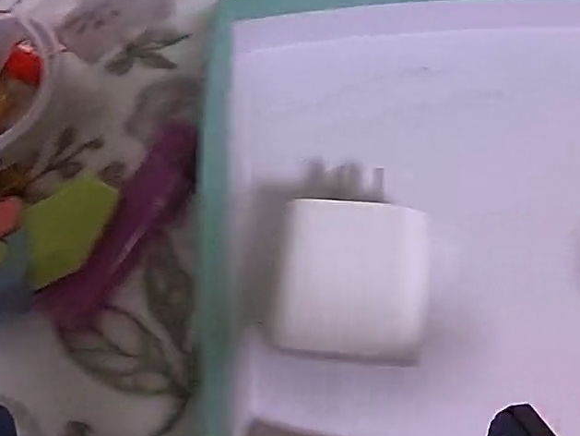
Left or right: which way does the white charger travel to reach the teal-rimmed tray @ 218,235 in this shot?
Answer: left
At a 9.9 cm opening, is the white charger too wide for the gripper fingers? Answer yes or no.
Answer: no
